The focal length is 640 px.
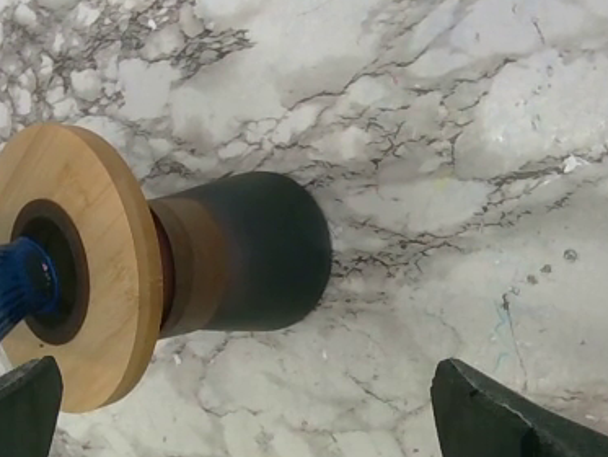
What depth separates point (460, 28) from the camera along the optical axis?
0.298 metres

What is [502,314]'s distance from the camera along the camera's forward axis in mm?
292

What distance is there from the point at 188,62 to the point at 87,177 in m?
0.190

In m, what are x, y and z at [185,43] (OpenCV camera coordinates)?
(-0.075, -0.115, 0.408)

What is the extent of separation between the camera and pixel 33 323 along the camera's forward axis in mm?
267

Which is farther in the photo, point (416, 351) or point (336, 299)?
point (336, 299)

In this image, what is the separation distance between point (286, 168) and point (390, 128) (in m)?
0.069

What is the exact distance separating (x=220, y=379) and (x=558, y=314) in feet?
0.713

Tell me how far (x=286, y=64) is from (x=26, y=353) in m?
0.203

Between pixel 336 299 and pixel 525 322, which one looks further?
pixel 336 299

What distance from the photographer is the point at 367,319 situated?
0.336 metres

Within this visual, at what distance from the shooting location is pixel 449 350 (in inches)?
12.13

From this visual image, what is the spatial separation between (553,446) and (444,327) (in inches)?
8.75

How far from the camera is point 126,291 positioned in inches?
8.95

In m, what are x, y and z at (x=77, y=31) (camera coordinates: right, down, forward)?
(-0.168, -0.145, 0.478)

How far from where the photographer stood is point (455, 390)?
0.429 feet

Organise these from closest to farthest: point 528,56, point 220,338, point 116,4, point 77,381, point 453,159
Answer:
point 77,381 → point 528,56 → point 453,159 → point 220,338 → point 116,4

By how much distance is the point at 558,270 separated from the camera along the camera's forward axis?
10.86 inches

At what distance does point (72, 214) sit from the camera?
0.804ft

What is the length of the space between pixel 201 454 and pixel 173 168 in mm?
194

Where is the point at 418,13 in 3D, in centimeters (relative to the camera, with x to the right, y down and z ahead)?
(5.3, -9.9, 31.1)

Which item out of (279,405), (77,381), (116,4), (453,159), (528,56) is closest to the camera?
(77,381)

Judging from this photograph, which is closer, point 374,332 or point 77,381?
point 77,381
